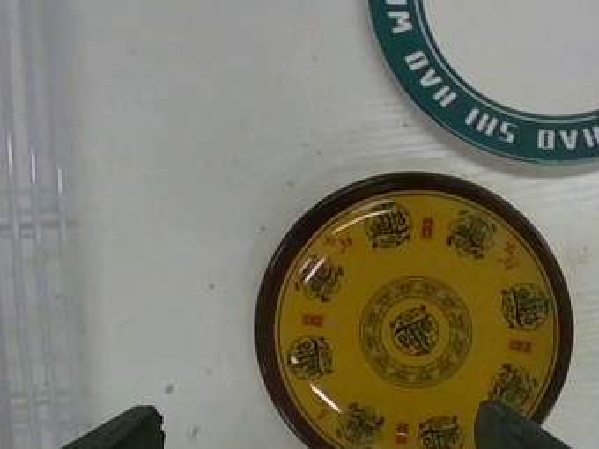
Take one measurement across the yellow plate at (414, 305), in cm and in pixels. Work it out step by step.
Real size ≈ 15.1 cm
Edges: (288, 424), (533, 229)
Size in the image = √((533 - 288)² + (424 - 229)²) = 313 px
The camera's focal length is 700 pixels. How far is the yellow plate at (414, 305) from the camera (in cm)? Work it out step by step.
Depth = focal length · real size / size in the image = 700 · 15.1 / 313 = 33.8 cm
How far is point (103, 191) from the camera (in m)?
0.367
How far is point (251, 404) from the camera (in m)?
0.367
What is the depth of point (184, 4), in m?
0.353
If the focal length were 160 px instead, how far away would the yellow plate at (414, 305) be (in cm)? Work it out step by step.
Depth = focal length · real size / size in the image = 160 · 15.1 / 313 = 7.7 cm
